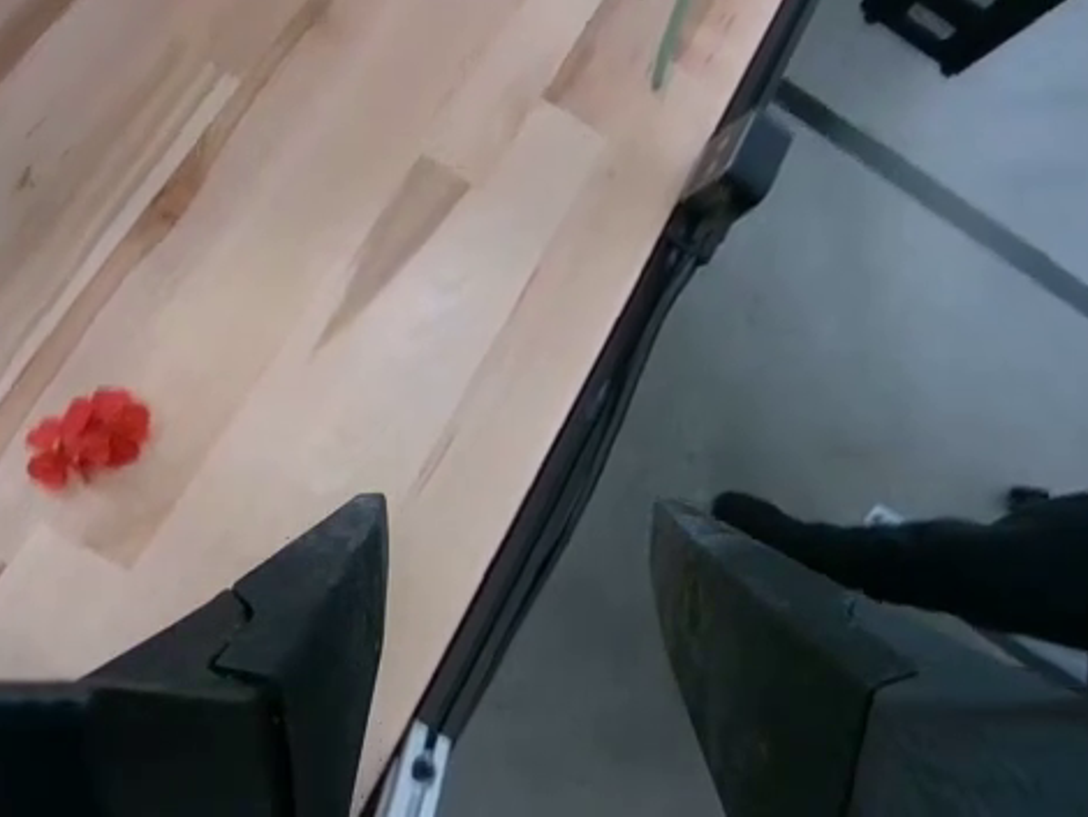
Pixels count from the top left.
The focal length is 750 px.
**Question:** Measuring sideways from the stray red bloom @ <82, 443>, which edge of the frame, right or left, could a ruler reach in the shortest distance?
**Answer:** left

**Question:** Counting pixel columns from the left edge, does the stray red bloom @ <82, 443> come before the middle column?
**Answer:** yes

